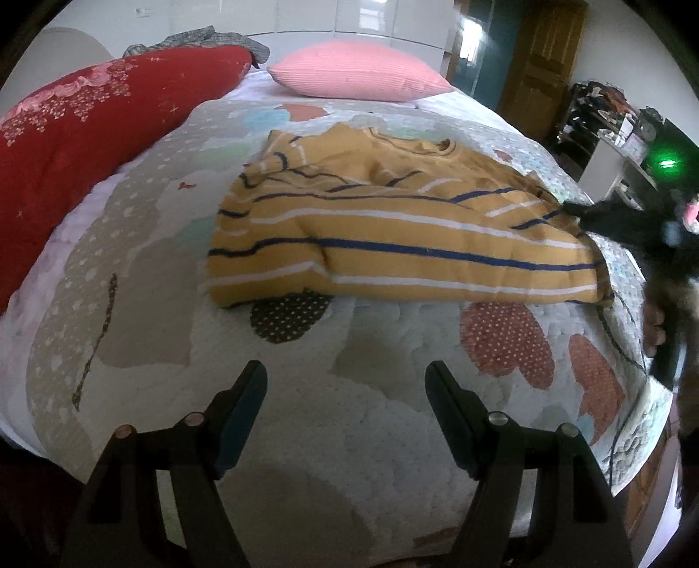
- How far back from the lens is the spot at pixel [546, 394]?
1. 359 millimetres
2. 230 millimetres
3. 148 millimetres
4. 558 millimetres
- 3. 148 millimetres
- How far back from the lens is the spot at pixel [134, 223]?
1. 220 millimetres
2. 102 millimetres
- 1. 220 millimetres
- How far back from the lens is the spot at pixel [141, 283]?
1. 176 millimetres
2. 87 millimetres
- 1. 176 millimetres
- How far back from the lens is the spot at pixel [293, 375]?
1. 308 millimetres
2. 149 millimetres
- 2. 149 millimetres
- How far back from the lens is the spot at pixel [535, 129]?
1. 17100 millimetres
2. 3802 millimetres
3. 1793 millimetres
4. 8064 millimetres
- 3. 1793 millimetres
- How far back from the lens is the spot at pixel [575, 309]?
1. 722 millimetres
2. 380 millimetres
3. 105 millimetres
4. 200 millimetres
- 4. 200 millimetres
